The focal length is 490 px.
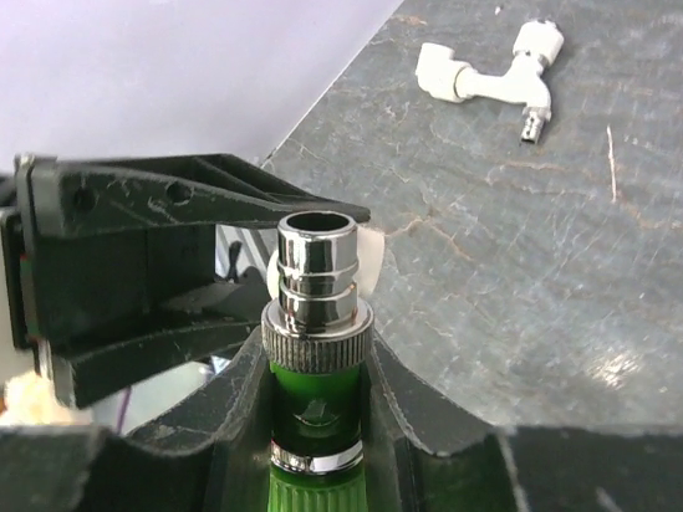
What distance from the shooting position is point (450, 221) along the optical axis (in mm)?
453

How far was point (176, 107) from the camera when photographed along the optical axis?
666 millimetres

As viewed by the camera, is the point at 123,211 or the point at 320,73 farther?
the point at 320,73

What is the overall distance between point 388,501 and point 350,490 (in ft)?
0.161

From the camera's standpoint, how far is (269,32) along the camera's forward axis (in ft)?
2.145

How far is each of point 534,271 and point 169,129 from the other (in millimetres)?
528

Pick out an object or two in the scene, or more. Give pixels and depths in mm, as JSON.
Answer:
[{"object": "chrome nozzle", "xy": [317, 266], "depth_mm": 102}]

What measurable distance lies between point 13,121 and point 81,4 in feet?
0.554

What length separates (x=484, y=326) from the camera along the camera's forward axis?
39.6 cm

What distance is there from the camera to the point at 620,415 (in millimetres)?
315

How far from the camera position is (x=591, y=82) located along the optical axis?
41.4 cm

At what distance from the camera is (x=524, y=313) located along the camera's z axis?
379mm

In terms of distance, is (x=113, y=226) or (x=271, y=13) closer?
(x=113, y=226)

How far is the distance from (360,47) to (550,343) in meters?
0.466

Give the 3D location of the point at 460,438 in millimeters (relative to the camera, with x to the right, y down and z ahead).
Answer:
(17, 26, 69)

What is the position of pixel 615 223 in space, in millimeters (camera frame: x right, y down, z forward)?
(200, -24, 361)

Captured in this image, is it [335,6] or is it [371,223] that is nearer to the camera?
[371,223]

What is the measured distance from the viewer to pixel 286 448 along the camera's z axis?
11.4 centimetres
